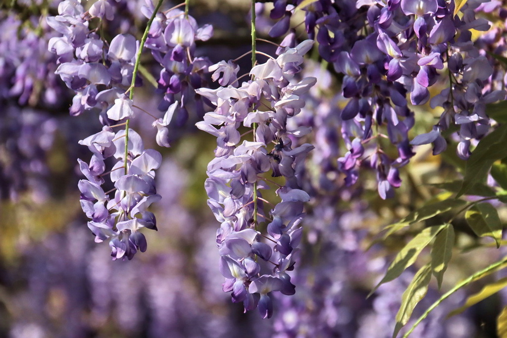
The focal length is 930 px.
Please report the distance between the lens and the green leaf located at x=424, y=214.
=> It's roughly 56.7 centimetres from the lens.
